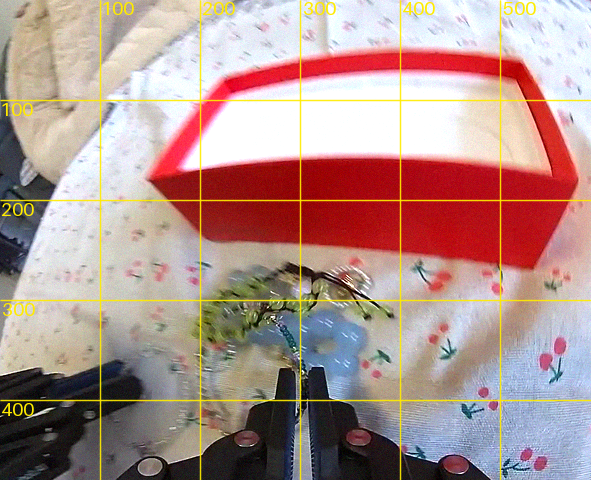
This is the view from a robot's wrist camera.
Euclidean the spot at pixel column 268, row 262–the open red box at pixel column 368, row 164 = 8.1 centimetres.
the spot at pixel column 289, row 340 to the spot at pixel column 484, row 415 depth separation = 4.6 centimetres.
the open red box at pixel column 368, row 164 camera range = 9.8 centimetres.
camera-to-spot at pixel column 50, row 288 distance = 26.1 centimetres.
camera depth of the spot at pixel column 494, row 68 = 11.9 centimetres.
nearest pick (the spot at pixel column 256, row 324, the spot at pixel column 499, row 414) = The spot at pixel column 499, row 414.
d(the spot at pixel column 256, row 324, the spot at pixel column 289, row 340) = 1.9 centimetres.
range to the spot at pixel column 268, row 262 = 16.0 centimetres.
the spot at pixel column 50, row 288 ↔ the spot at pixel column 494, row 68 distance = 41.3 centimetres.
